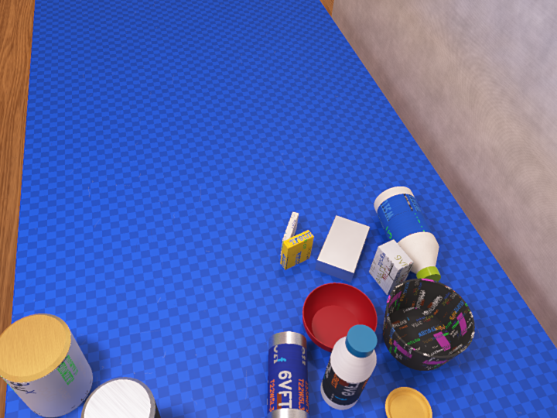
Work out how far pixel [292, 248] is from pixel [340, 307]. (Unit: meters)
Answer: ~0.102 m
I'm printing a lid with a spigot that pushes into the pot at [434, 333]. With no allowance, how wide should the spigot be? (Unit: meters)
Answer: ~0.104 m
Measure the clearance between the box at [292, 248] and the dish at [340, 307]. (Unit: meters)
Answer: ~0.062 m
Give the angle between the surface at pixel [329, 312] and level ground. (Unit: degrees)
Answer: ~0°
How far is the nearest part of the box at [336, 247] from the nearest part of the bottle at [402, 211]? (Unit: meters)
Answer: ~0.020 m
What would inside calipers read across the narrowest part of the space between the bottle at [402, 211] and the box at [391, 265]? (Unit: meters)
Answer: ~0.009 m
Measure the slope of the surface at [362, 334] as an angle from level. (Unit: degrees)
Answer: ~0°
